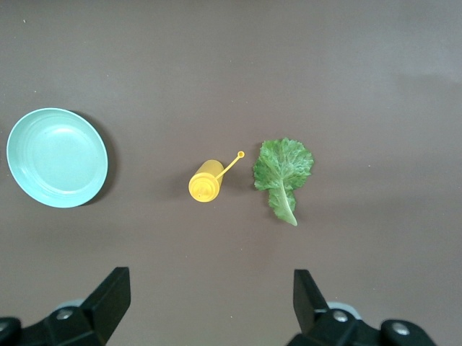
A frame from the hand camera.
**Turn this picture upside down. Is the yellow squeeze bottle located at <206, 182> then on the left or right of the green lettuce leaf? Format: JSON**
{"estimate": "right"}

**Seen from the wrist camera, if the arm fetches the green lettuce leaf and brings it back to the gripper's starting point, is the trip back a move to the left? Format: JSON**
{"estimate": "yes"}

